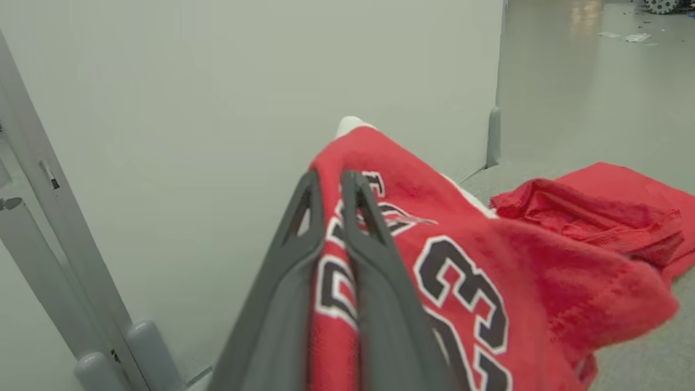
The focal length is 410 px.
Operator: Guess how far point (400, 66) is from the lens.
(a) 1.556 m (b) 0.770 m
Robot: (b) 0.770 m
Operator: How big is the depth gap between point (633, 53) and point (334, 13)?
(a) 1.778 m (b) 0.846 m
Robot: (a) 1.778 m
Operator: Please estimate how far point (400, 66) lies from point (316, 10).
(a) 0.380 m (b) 0.236 m (c) 0.090 m (d) 0.146 m
Robot: (b) 0.236 m
Operator: Identify whichever of point (447, 91) and point (316, 10) lies farther from the camera.
(a) point (447, 91) (b) point (316, 10)
Robot: (a) point (447, 91)
